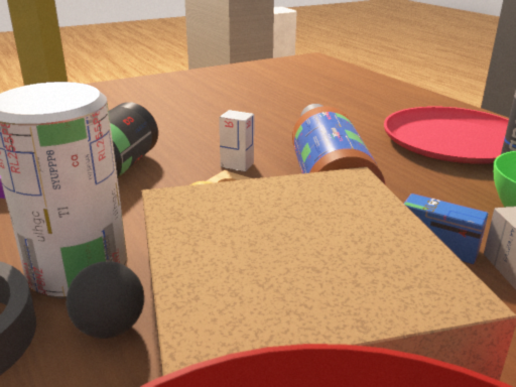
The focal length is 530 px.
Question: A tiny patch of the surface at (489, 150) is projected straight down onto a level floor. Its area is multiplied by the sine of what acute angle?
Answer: 90 degrees

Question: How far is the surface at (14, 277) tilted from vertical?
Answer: 90 degrees

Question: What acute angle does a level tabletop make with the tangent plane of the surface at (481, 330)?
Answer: 90 degrees

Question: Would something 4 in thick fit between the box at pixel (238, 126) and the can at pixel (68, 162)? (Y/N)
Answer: Y

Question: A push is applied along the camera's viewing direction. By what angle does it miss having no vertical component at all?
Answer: 28 degrees

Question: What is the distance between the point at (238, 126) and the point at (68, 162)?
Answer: 8 in

